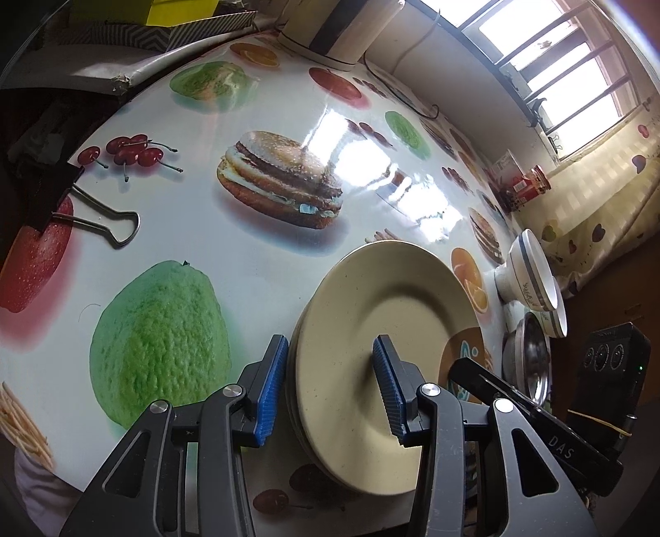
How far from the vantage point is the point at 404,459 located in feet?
0.355

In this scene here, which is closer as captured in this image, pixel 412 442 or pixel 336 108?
pixel 412 442

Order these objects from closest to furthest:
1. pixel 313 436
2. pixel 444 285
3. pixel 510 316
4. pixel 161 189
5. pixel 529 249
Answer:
pixel 313 436 → pixel 161 189 → pixel 444 285 → pixel 529 249 → pixel 510 316

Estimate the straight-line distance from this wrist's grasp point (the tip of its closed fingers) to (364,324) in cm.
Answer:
2.3

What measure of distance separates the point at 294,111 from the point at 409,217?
0.152m

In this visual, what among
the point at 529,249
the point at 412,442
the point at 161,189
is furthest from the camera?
the point at 529,249

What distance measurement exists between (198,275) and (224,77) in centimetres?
20.8

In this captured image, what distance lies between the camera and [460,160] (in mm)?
406

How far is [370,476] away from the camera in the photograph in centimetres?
9.6

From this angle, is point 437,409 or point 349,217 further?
point 349,217

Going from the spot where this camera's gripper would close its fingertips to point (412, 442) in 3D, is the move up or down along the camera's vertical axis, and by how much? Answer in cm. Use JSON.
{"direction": "down", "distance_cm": 1.8}

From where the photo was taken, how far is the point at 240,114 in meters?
0.170

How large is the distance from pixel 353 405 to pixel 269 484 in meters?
0.063

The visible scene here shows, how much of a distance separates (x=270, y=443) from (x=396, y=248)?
5.16 inches

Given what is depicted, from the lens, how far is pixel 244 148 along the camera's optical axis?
0.527 feet

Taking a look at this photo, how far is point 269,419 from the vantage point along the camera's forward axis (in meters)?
0.077

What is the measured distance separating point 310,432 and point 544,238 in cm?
82.5

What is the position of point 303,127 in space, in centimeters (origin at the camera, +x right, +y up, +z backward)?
(-2.2, 13.6, -20.1)

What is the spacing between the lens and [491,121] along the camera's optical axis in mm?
504

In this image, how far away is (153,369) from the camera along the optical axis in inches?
3.63

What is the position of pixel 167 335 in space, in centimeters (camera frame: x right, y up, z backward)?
(-7.7, -2.8, -10.1)

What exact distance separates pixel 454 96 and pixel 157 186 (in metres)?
0.705

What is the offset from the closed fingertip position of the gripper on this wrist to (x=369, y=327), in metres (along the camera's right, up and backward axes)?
(0.024, 0.006, -0.010)

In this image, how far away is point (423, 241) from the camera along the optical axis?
225 mm

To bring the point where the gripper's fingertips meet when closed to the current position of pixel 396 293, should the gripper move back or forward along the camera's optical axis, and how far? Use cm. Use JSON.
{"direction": "forward", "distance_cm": 2.4}

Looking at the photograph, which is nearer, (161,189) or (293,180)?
(161,189)

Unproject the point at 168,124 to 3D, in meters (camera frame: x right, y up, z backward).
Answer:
(-0.118, 0.113, -0.135)
